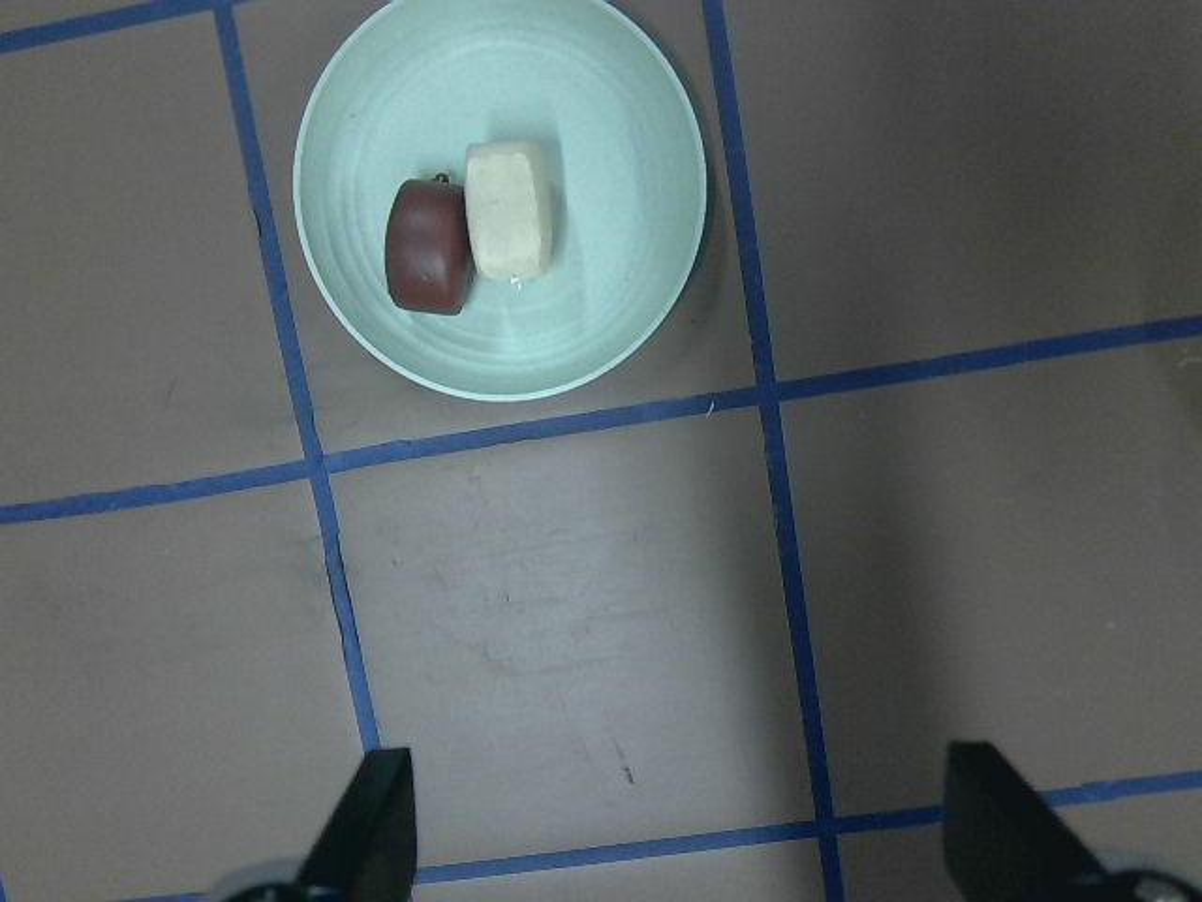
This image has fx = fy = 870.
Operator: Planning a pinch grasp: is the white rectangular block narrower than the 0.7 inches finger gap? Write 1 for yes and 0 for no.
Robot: 0
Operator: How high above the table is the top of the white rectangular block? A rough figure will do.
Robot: roughly 2 inches
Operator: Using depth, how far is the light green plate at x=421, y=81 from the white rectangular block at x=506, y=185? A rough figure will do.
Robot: roughly 3 inches
